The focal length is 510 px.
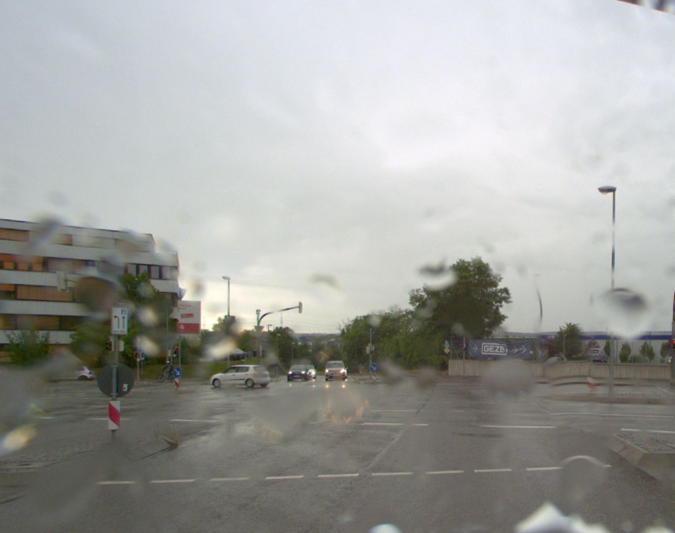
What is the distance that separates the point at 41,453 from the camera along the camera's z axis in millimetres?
9539

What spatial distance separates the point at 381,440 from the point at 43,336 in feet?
196

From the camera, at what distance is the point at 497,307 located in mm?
49325

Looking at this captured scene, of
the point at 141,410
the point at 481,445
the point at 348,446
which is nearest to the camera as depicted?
the point at 481,445

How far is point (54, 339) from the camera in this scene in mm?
67187

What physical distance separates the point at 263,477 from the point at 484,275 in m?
43.3

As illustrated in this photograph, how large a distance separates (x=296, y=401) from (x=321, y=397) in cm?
243

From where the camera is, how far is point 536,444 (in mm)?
8125

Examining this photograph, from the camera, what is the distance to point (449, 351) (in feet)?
152

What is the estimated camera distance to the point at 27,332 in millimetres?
66984

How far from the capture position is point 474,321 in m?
47.5

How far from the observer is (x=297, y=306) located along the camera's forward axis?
44.8 metres

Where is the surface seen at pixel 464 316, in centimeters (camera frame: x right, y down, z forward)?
(1174, 444, 4704)

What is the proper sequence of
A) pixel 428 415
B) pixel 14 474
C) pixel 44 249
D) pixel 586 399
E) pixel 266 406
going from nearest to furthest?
pixel 14 474 → pixel 428 415 → pixel 586 399 → pixel 266 406 → pixel 44 249

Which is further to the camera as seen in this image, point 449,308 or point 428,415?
point 449,308

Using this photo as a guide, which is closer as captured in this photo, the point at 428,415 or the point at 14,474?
the point at 14,474

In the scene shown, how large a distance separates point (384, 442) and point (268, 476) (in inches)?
110

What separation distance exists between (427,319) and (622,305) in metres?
40.9

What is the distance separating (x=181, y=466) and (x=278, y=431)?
13.0 feet

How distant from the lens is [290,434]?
11359 mm

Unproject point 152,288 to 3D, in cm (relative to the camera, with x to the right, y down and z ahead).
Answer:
(-2090, 311, 7028)

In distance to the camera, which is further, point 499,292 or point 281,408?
point 499,292

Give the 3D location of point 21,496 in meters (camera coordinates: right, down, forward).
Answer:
(-3.53, 2.69, 6.85)
